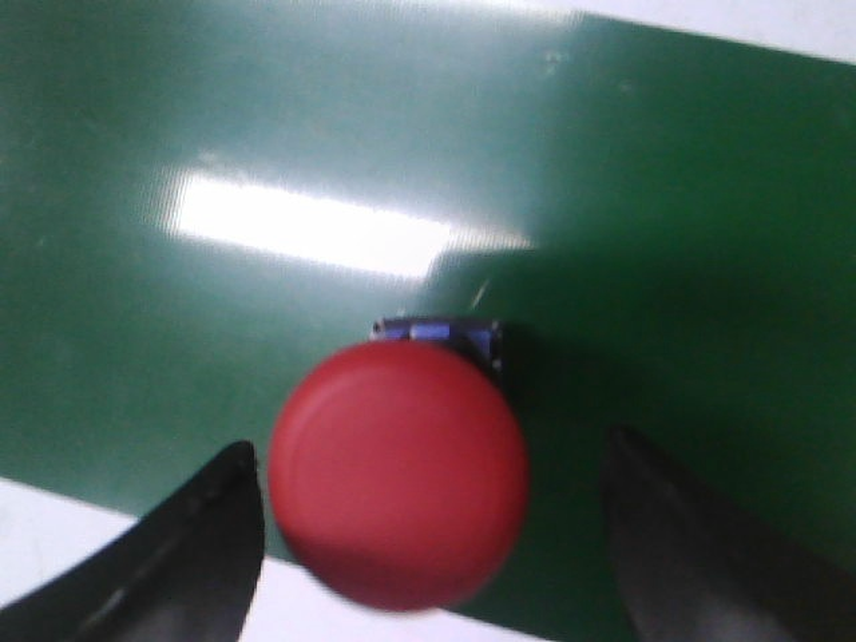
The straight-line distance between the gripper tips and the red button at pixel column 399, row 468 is 2.6 cm.
